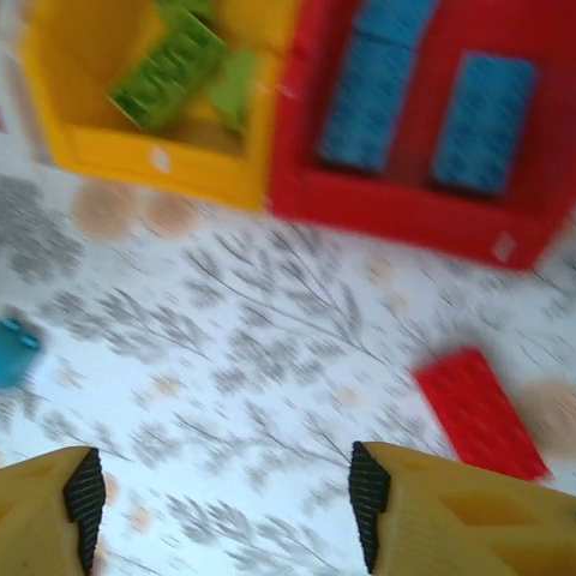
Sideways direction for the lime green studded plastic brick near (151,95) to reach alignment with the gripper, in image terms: right.
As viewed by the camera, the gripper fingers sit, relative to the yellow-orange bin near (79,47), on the right.
